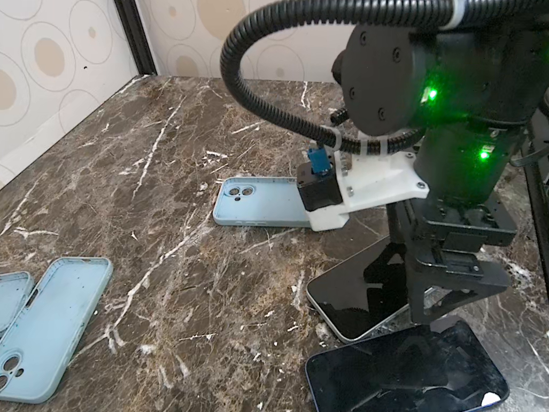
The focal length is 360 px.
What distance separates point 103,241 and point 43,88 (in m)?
0.36

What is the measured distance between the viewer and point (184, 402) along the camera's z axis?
28.8 cm

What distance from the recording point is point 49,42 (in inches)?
25.06

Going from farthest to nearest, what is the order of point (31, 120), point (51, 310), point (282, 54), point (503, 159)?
point (282, 54), point (31, 120), point (51, 310), point (503, 159)

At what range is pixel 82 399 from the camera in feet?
0.98

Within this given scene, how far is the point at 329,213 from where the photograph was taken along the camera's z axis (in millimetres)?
281

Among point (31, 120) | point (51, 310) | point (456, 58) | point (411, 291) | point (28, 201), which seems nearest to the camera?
point (456, 58)

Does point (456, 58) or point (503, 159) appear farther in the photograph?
point (503, 159)

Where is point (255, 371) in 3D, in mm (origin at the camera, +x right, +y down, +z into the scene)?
(-16, 134, 301)

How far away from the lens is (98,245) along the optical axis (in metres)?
0.43

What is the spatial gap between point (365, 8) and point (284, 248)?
27.6 cm

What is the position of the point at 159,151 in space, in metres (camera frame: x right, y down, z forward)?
(-0.179, -0.077, 0.563)

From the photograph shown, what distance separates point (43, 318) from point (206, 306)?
0.557 ft

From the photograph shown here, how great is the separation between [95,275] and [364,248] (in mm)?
297

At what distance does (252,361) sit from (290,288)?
7.9 cm

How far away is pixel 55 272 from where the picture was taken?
40.3 centimetres

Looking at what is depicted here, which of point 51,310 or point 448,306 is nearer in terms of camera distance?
point 448,306

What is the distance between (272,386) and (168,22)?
0.73 m

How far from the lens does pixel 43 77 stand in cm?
63.2

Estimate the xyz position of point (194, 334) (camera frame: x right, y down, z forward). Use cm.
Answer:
(-7.5, 11.4, 33.2)

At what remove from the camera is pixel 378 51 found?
187 millimetres

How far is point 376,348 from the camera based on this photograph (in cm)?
29.4
